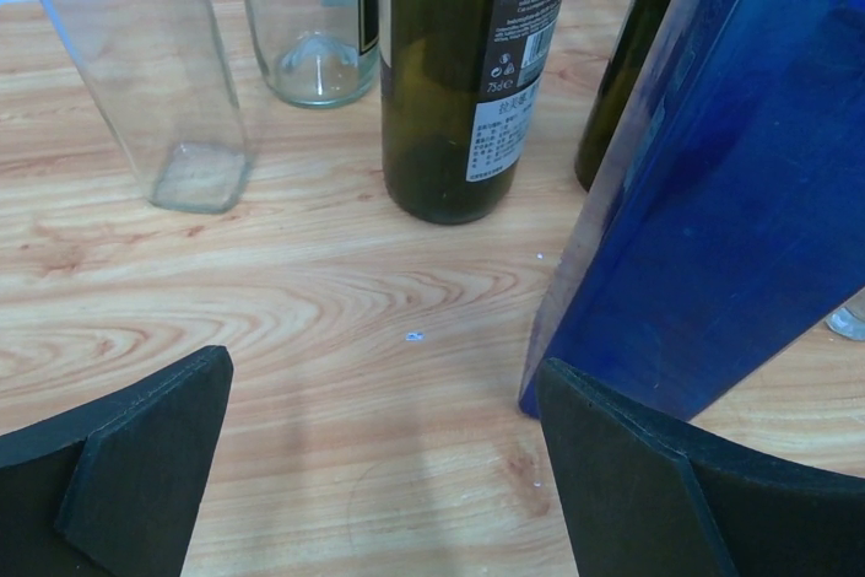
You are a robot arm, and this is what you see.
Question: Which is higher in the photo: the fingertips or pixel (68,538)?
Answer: The fingertips.

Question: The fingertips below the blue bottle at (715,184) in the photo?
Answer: Yep.

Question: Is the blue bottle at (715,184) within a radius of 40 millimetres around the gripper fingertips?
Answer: Nope.

